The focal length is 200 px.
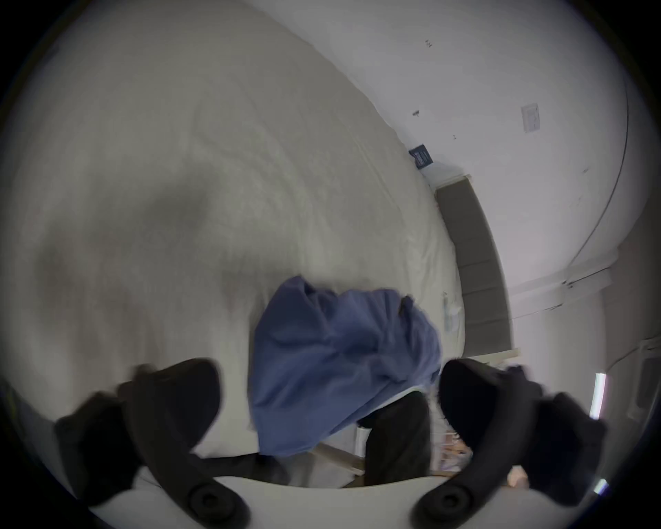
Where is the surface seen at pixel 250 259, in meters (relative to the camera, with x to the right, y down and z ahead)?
(-0.059, -0.005, 0.136)

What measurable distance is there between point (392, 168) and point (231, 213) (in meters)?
0.546

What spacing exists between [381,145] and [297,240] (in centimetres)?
49.6

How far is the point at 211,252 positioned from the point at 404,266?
395 millimetres

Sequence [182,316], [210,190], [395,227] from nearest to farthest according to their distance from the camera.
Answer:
1. [182,316]
2. [210,190]
3. [395,227]

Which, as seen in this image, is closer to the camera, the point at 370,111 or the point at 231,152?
the point at 231,152

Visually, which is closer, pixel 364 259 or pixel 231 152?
pixel 231 152

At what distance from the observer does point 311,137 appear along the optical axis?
0.716ft

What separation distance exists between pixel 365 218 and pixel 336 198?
7.6 centimetres

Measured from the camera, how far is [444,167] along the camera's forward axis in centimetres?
112.7

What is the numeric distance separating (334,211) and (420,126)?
119.0 cm

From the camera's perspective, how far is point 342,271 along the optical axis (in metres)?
0.226

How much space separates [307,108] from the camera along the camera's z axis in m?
0.222

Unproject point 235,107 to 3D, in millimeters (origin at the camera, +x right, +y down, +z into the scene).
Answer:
(-90, -149, 131)

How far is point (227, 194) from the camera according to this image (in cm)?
12.5

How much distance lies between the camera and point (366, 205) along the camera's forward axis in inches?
12.29

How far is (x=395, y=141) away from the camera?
75.8 centimetres

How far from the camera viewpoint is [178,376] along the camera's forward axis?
0.153 ft

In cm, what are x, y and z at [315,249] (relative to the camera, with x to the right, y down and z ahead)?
(-1.6, -1.5, 19.5)

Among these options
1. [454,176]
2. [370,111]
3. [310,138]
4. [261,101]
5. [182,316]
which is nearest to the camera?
[182,316]

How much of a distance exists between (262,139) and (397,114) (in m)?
1.145

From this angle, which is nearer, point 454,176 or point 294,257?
point 294,257

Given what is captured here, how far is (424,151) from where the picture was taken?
3.480 ft
